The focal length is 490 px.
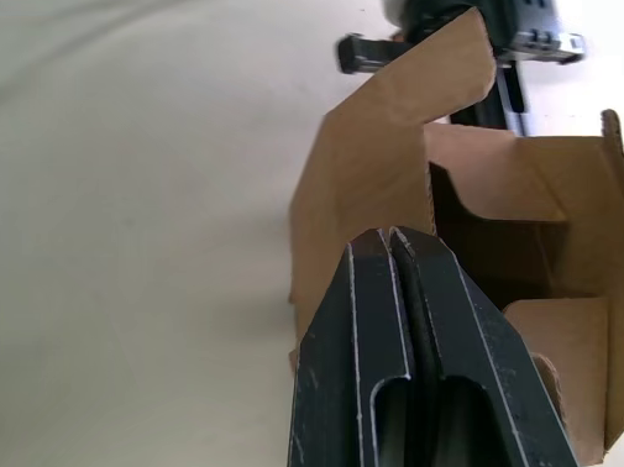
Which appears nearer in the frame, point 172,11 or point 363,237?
point 363,237

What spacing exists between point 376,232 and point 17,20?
0.654 feet

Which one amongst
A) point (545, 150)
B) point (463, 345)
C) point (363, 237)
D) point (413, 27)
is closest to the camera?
point (463, 345)

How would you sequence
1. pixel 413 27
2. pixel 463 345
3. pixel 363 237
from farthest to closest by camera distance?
pixel 413 27 > pixel 363 237 > pixel 463 345

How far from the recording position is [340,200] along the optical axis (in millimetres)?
119

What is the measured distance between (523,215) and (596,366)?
0.039 metres

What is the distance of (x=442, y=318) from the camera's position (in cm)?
6.5

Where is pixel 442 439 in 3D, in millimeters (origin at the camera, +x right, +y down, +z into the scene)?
(17, 27, 62)

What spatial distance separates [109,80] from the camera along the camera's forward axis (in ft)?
0.661

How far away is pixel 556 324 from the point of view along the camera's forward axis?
10.2cm

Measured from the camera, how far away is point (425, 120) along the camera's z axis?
4.25 inches

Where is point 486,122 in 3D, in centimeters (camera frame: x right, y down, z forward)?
(6.7, -4.2, 17.8)

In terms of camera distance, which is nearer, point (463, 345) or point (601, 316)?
point (463, 345)

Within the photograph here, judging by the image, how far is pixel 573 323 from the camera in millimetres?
103

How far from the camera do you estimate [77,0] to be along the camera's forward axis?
214 mm

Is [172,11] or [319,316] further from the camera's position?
[172,11]

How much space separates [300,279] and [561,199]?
83 millimetres

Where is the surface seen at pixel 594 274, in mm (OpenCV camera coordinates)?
(69, 10, 113)

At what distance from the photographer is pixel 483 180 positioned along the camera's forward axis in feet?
0.411

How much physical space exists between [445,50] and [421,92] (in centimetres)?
1.1

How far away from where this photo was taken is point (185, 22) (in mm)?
217

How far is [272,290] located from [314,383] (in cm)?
11.2

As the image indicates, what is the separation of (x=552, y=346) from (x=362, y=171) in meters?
0.058
